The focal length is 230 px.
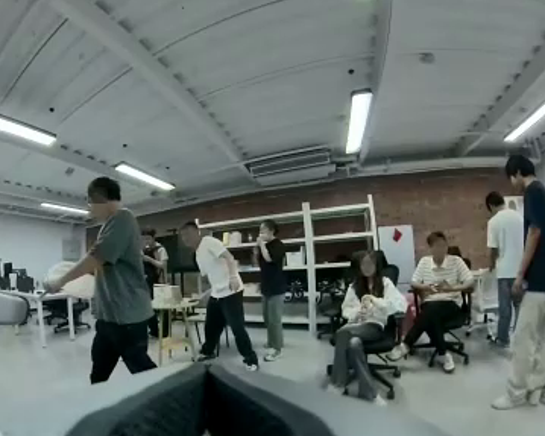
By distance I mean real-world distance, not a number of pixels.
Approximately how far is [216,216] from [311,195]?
6.508ft

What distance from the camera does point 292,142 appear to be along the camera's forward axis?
3598 mm

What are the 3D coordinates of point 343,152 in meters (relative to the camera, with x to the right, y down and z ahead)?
(1.241, -1.120, 4.032)

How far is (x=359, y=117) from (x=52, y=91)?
319.2 centimetres

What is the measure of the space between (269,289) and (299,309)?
1.62m

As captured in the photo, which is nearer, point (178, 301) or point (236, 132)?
point (178, 301)

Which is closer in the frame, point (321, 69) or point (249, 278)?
point (321, 69)

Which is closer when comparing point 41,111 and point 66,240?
point 41,111

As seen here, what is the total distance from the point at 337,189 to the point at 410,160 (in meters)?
1.38

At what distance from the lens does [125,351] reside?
0.94 m

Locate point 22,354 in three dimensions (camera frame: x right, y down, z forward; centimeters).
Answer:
(-306.8, 168.6, 142.6)

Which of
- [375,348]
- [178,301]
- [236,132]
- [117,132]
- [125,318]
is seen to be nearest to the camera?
[125,318]

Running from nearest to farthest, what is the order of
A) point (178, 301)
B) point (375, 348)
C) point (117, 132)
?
point (375, 348) < point (178, 301) < point (117, 132)

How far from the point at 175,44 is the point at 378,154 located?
3.60 m

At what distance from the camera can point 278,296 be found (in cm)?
254.9

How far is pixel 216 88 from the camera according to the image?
2274 mm

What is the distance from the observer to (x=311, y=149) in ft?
12.07

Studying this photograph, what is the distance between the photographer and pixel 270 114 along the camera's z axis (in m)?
2.87

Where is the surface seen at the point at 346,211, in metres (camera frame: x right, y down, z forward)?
(1.220, -0.111, 3.861)

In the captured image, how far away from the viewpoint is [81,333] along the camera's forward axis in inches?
103.87

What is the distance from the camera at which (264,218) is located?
3840 mm

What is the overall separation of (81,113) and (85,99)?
0.26m

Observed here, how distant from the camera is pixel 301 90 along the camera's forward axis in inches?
98.56
